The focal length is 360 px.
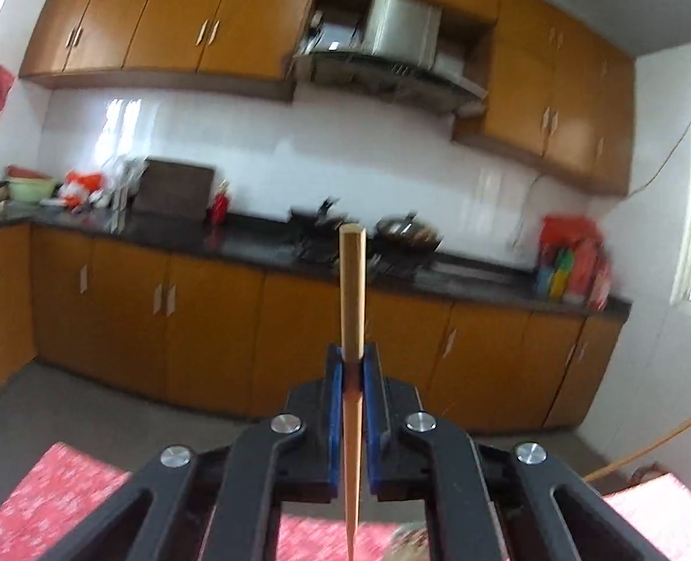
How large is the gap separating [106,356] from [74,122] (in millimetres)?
1442

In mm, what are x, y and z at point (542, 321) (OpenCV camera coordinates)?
(929, 201, 1501)

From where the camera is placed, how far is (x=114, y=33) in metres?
1.149

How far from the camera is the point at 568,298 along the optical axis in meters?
1.779

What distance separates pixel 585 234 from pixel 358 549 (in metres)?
2.109

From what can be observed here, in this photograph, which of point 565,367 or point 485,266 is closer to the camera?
point 565,367

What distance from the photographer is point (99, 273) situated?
4.027 feet

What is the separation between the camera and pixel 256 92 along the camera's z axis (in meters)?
1.535

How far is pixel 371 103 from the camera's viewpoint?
1.740m

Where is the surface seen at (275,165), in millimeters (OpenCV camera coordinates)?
(-363, -595, 1762)

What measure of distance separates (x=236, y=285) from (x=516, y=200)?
5.456ft

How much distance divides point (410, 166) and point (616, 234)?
1.385 metres

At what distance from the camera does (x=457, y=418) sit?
5.200 ft

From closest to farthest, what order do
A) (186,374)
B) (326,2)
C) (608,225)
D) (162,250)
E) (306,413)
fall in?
(306,413) < (162,250) < (186,374) < (326,2) < (608,225)

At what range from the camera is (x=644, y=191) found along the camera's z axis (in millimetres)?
1513

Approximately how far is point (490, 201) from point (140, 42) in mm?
2069

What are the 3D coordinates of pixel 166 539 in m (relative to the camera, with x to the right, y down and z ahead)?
(-0.031, 0.046, 0.044)

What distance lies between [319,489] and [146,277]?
142.3 cm

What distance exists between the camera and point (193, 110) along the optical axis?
1.647 meters

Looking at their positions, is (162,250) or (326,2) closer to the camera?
(162,250)

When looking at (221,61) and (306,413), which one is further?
(221,61)

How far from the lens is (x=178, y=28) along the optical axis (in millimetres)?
1196

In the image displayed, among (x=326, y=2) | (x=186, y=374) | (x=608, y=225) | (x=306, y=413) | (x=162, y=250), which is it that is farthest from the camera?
(x=608, y=225)
